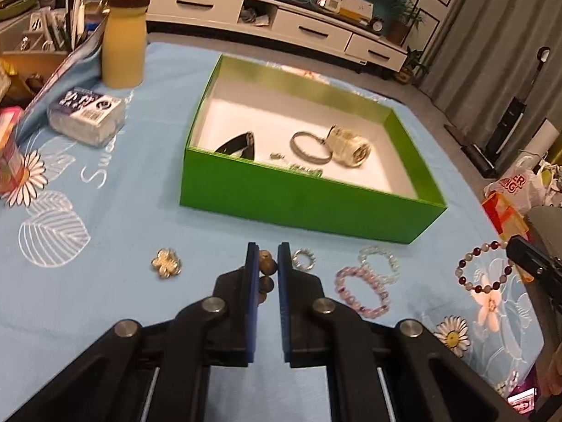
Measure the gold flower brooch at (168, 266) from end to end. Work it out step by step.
Real size: about 2.4 cm
Opposite edges: (156, 252), (177, 275)
Size in pixels = sqrt((177 - 156)^2 + (275 - 252)^2) = 31 px
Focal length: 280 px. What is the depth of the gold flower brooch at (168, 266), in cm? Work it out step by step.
Distance from the camera = focal length * real size / size in pixels = 280 * 2.4 / 31 = 21.7 cm
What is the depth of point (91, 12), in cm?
33.2
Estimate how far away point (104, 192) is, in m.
0.239
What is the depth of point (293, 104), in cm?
40.4
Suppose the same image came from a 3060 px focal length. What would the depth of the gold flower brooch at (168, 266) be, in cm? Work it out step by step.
Distance from the camera = focal length * real size / size in pixels = 3060 * 2.4 / 31 = 236.9 cm
